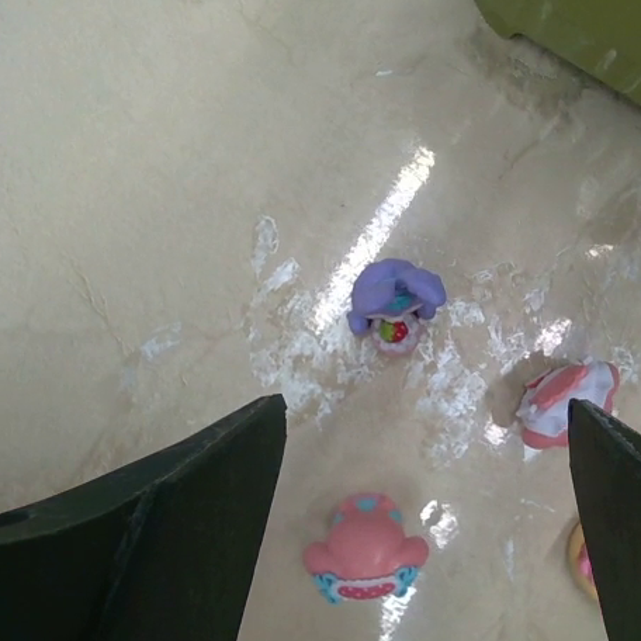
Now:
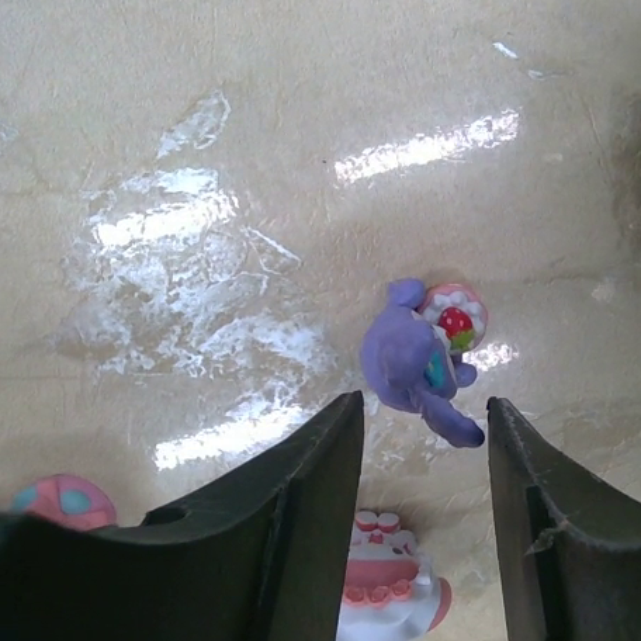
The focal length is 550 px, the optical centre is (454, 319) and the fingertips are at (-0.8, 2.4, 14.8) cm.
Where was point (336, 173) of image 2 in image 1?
[354, 206]
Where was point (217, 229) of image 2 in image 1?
[317, 288]
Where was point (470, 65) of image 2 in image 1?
[373, 95]
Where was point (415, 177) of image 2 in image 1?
[396, 174]
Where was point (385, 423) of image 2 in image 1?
[495, 320]
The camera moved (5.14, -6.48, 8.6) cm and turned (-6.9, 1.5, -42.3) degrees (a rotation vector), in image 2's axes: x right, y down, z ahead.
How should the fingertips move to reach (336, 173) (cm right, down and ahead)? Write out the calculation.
Same point in image 1: (354, 206)
Lens distortion: small
Corrected for the turn = (354, 206) rotated by (6.9, -1.5, 42.3) degrees = (467, 95)
Parallax in x = 467 − 336 = 131 px
Pixels from centre = 467 − 454 = 13 px
Depth = (focal length × move right − pixels from centre × move ahead) ÷ parallax = (550 × 5.14 − 13 × 8.6) ÷ 131 = (2827 − 111.8) ÷ 131 = 2715.2 ÷ 131 = 20.7 cm
Right of the camera = (x − centre x) × depth ÷ focal length = (336 − 454) × 20.7 ÷ 550 = -4.4 cm
Down from the camera = (y − centre y) × depth ÷ focal length = (173 − 319) × 20.7 ÷ 550 = -5.5 cm
From the fingertips = (right, down, depth) − fingertips = (-4.4, -5.5, 20.7) − (-0.8, 2.4, 14.8) = (-3.6, -7.9, 5.9) cm
Between the fingers? no
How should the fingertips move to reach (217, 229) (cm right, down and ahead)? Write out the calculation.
Same point in image 1: (317, 288)
Lens distortion: small
Corrected for the turn = (317, 288) rotated by (6.9, -1.5, 42.3) degrees = (382, 134)
Parallax in x = 382 − 217 = 165 px
Pixels from centre = 382 − 454 = -72 px
Depth = (focal length × move right − pixels from centre × move ahead) ÷ parallax = (550 × 5.14 − (-72) × 8.6) ÷ 165 = (2827 − (-619.2)) ÷ 165 = 3446.2 ÷ 165 = 20.9 cm
Right of the camera = (x − centre x) × depth ÷ focal length = (217 − 454) × 20.9 ÷ 550 = -9.0 cm
Down from the camera = (y − centre y) × depth ÷ focal length = (229 − 319) × 20.9 ÷ 550 = -3.4 cm
From the fingertips = (right, down, depth) − fingertips = (-9.0, -3.4, 20.9) − (-0.8, 2.4, 14.8) = (-8.2, -5.8, 6.1) cm
Between the fingers? no
